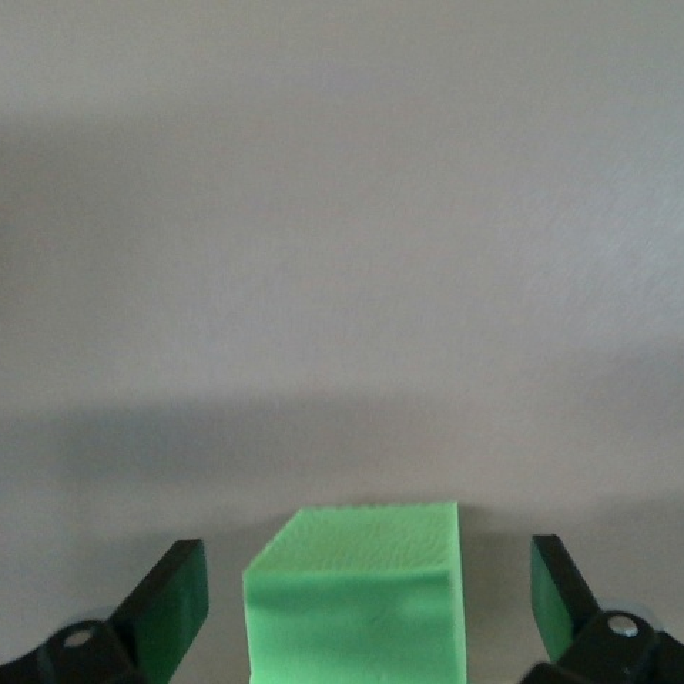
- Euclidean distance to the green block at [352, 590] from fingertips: 23 mm.
